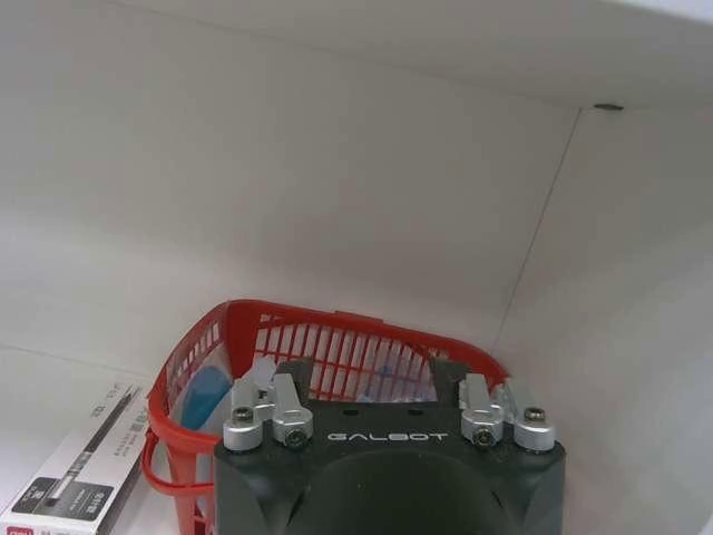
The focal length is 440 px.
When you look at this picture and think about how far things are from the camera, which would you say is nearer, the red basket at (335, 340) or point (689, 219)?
point (689, 219)

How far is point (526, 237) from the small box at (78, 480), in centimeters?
38.2

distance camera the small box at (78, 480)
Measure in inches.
11.4

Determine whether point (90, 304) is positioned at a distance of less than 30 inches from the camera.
yes

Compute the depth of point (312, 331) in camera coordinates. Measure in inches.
15.7

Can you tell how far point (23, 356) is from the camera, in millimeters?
423

